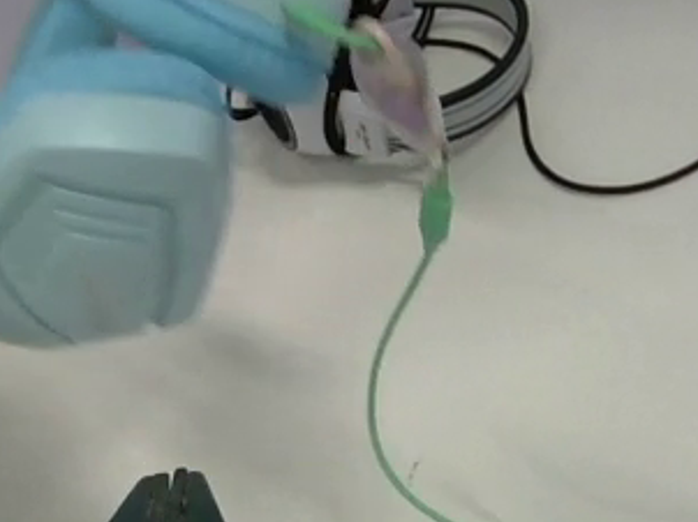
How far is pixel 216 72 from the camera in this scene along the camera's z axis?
292 millimetres

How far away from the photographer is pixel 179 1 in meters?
0.288

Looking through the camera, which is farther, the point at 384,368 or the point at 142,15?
the point at 384,368

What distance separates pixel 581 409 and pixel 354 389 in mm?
124

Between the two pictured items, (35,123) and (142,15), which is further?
(142,15)

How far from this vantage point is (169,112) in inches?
10.63

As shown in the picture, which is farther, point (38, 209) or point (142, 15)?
point (142, 15)

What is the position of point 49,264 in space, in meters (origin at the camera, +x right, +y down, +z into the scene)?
(-0.093, 0.001, 0.278)

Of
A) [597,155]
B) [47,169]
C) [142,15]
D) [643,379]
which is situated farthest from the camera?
[597,155]

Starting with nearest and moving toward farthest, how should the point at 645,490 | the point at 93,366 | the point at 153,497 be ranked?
the point at 153,497
the point at 645,490
the point at 93,366

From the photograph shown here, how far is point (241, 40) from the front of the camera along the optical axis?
0.953ft

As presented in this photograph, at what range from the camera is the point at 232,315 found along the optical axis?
23.38 inches

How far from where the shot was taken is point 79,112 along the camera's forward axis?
0.850ft

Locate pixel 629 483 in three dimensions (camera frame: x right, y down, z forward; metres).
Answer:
(0.124, 0.100, 0.422)

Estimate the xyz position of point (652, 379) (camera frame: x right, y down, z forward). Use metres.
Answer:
(0.141, 0.057, 0.450)

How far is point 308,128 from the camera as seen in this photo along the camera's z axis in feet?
1.964

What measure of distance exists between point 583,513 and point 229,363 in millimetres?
237

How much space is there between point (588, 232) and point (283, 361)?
185mm

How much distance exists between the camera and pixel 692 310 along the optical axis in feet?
1.529

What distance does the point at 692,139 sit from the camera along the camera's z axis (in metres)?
0.534

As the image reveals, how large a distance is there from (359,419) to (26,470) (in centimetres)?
24.1

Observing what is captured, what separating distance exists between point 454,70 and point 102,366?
1.025ft

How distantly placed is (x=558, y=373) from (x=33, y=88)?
0.305 meters
